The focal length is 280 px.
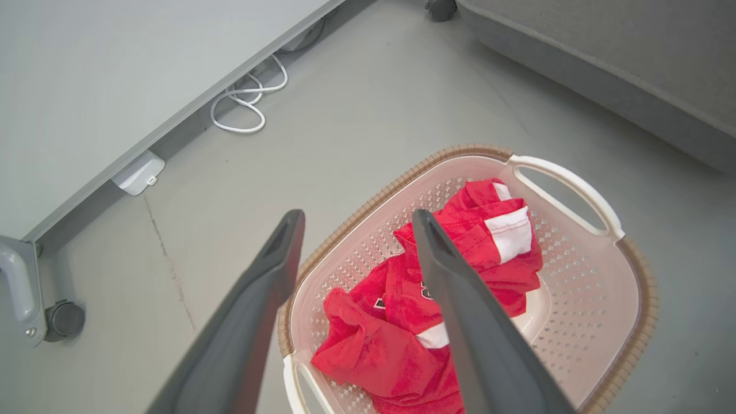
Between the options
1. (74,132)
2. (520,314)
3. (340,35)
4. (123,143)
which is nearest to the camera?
(520,314)

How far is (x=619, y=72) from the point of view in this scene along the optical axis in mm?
336

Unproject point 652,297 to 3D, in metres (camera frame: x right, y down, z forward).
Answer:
(0.220, 0.078, 0.206)

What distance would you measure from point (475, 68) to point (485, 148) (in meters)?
0.339

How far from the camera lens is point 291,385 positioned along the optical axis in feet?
0.718

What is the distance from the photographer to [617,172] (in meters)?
0.410

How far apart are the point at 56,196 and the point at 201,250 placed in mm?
286

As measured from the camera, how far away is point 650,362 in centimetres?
31.1

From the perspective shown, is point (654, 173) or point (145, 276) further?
point (145, 276)

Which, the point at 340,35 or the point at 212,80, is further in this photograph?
the point at 340,35

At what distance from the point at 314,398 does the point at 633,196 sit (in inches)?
19.29

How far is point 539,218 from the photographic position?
29.8cm

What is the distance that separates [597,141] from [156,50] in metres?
0.729

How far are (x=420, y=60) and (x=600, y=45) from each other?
0.318 meters

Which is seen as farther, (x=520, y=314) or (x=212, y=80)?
(x=212, y=80)

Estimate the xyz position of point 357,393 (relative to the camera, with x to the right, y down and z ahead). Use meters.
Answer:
(-0.010, 0.193, 0.272)

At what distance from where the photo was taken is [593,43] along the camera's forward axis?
338 mm

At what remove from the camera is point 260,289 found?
0.073 meters

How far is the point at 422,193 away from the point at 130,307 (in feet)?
1.726

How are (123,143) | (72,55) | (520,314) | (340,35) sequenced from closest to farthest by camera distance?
(520,314) → (72,55) → (123,143) → (340,35)

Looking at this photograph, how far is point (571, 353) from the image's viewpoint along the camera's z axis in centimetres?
25.3

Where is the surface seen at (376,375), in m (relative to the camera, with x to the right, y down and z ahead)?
(0.008, 0.151, 0.235)

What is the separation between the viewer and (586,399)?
0.641 ft
